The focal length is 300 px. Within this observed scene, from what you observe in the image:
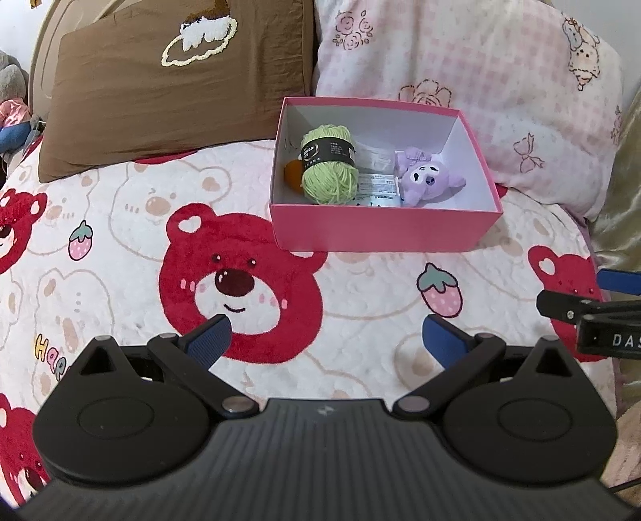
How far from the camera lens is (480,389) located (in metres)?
0.060

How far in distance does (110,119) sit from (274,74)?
0.320 metres

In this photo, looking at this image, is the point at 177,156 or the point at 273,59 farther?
the point at 177,156

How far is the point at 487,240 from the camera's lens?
16.65 inches

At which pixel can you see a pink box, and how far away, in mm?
(381, 232), 359 mm

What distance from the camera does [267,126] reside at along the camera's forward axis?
18.52 inches

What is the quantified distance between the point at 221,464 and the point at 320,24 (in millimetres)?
560

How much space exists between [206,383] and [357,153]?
441 millimetres

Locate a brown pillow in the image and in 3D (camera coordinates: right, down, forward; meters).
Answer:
(172,88), at (-0.258, -0.270, 0.412)

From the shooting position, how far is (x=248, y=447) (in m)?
0.047

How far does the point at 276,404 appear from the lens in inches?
2.38

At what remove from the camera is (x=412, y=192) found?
0.431 m

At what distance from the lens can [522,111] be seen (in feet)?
1.300

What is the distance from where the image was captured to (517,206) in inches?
18.08

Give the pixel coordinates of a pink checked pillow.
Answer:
(473, 88)

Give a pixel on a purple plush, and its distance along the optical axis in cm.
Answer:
(426, 180), 42.7 cm

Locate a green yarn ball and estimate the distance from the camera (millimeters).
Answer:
(329, 168), 368 millimeters

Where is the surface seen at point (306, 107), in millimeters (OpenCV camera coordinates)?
(-26, -211, 420)

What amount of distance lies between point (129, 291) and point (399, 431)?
16.43 inches

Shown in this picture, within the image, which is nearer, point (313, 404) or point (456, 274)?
point (313, 404)

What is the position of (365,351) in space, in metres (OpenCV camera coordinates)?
(0.049, 0.123, 0.338)
